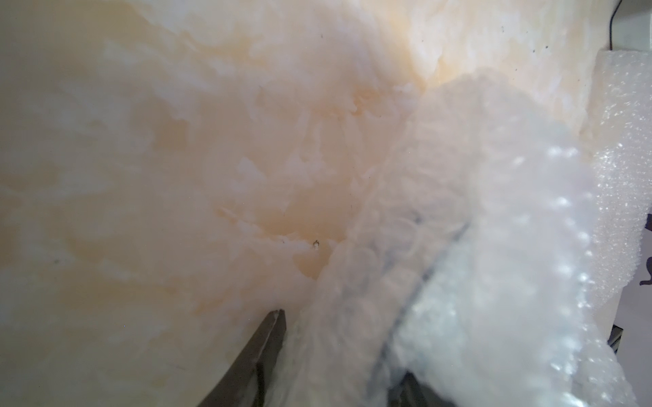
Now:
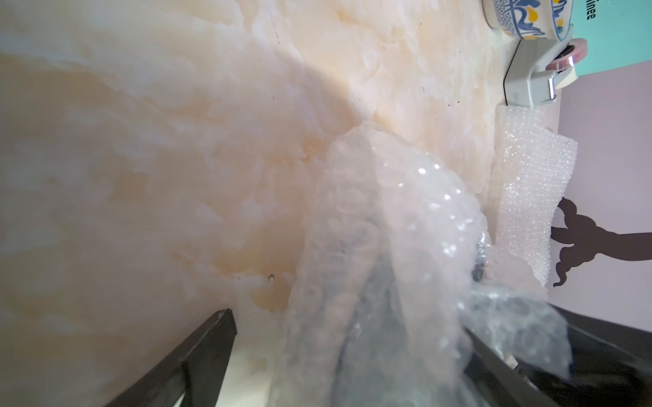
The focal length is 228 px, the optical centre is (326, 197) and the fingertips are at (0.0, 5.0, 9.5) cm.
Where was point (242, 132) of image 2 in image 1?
[286, 77]
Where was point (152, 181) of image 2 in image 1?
[193, 130]
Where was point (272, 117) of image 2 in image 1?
[320, 60]
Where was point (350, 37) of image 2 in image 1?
out of view
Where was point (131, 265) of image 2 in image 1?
[176, 218]
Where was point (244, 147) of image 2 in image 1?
[288, 95]
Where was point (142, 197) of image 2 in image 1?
[184, 146]
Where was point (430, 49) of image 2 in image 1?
out of view
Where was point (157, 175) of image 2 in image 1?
[197, 123]
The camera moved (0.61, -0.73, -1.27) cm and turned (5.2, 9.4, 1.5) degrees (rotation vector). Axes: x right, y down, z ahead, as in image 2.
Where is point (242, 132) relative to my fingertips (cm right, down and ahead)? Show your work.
In image 1: (286, 77)
Lens distortion: small
Corrected for the turn = (286, 77) rotated by (-5.2, -9.4, -1.5) degrees = (246, 99)
Shift in y = 99 - 132 = -33 px
Pixels from centre = 99 - 197 = -98 px
Depth = (focal length · move down - pixels from centre · move ahead) / shift = (228 · (-0.73) - (-98) · (-1.27)) / (-33) = (-166.44 - 124.46) / (-33) = -290.9 / (-33) = 8.8 cm
Right of the camera ≈ -3.2 cm
Down from the camera ≈ -2.3 cm
From the fingertips = (right, down, depth) - fingertips = (-3.2, -2.3, 8.8) - (0.0, 5.0, 9.5) = (-3.2, -7.3, -0.7) cm
Between the fingers? no
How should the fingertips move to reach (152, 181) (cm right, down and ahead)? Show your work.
In image 1: (193, 130)
Lens distortion: small
Corrected for the turn = (193, 130) rotated by (-5.2, -9.4, -1.5) degrees = (139, 150)
Shift in y = 150 - 181 = -31 px
Pixels from centre = 150 - 197 = -47 px
Depth = (focal length · move down - pixels from centre · move ahead) / shift = (228 · (-0.73) - (-47) · (-1.27)) / (-31) = (-166.44 - 59.69) / (-31) = -226.13 / (-31) = 7.3 cm
Right of the camera = (x - centre x) · depth / focal length = (152 - 326) · 7.3 / 228 = -5.6 cm
Down from the camera = (y - centre y) · depth / focal length = (181 - 197) · 7.3 / 228 = -0.5 cm
From the fingertips = (right, down, depth) - fingertips = (-5.6, -0.5, 7.3) - (0.0, 5.0, 9.5) = (-5.6, -5.5, -2.2) cm
Between the fingers? no
